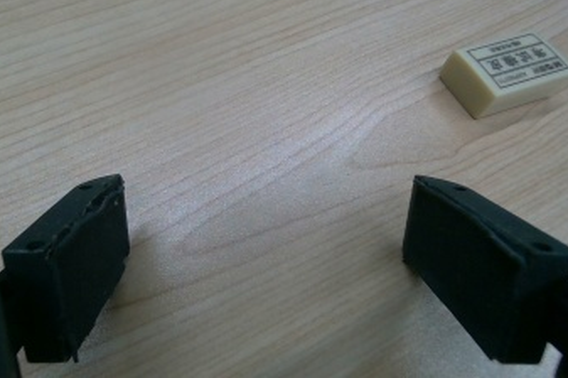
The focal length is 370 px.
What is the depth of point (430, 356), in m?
0.09
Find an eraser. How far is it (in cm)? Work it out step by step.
Location: (508, 73)
Opposite edges: (497, 41), (517, 106)
Span in the image = sqrt((517 - 497)^2 + (106 - 41)^2) = 68 px
Real span ≈ 2.3 cm
Depth = focal length * real span / span in the image = 370 * 2.3 / 68 = 12.5 cm
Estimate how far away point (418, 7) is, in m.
0.15
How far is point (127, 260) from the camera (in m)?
0.10
